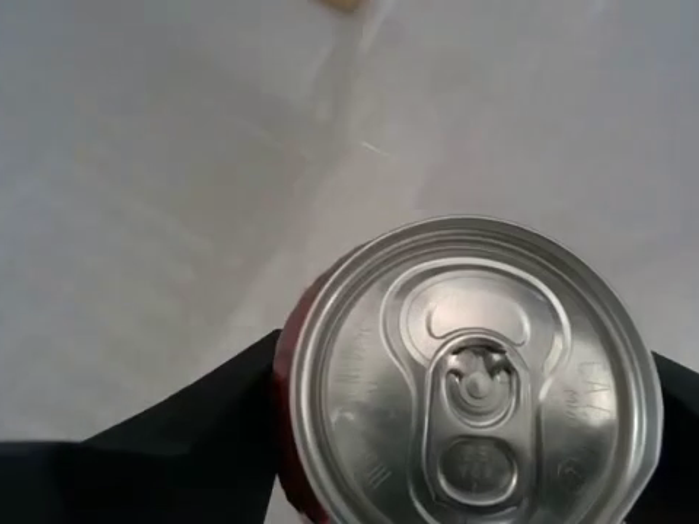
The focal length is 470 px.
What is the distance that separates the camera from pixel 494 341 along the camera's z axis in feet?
0.246

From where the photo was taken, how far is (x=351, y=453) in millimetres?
71

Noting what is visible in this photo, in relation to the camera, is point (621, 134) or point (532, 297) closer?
point (532, 297)

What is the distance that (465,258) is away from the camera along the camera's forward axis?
8.2 cm

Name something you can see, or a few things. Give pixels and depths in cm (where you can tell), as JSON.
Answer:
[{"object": "red beverage can", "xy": [472, 380], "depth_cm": 7.3}, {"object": "red wall", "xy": [290, 342]}]

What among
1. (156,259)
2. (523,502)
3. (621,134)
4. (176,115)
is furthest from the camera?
(621,134)

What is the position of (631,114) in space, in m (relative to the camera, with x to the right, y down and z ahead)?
(0.157, -0.082, 0.252)

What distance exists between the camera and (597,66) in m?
0.260

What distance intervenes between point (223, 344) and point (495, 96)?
0.183 metres

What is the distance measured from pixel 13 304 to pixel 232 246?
8.4 centimetres

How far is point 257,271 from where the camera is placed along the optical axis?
0.203m

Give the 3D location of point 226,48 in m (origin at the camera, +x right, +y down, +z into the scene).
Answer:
(-0.060, -0.105, 0.237)

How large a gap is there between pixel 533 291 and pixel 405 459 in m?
0.035

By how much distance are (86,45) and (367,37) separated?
5.33 inches

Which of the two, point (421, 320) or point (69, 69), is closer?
point (421, 320)

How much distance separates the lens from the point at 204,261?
0.202m

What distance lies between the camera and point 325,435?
7.2 cm

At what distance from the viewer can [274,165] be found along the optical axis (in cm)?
21.9
